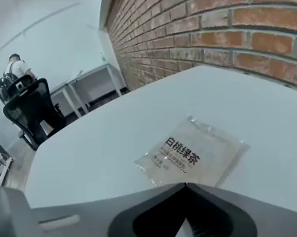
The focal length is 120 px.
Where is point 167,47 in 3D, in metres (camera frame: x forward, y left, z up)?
(0.585, -0.079, 0.372)

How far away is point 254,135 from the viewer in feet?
0.353

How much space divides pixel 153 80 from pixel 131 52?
1.563ft

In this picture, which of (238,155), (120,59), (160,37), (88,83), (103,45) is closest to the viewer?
(238,155)

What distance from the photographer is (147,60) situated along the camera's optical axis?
0.926 meters

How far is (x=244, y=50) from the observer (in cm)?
22.7

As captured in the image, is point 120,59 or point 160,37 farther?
point 120,59

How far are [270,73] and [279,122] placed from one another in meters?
0.178

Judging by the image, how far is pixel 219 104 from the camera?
0.594 ft

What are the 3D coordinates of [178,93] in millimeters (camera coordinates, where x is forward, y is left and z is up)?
(262, -63, 58)

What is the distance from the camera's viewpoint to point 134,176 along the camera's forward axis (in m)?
0.132

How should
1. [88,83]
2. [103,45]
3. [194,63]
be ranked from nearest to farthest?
[194,63] < [103,45] < [88,83]

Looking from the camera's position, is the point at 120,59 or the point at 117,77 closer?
the point at 120,59

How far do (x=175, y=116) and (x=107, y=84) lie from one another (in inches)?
111.49

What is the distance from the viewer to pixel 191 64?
0.469m

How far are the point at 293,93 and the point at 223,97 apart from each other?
16.5cm

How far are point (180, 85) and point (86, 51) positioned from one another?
2.733 m

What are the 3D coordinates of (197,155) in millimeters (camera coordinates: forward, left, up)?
(114, -49, -39)

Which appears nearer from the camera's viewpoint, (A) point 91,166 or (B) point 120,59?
(A) point 91,166

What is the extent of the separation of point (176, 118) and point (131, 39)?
1165 millimetres

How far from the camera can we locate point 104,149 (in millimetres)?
190

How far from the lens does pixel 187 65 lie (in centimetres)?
49.7

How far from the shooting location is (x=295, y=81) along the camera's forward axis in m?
0.129
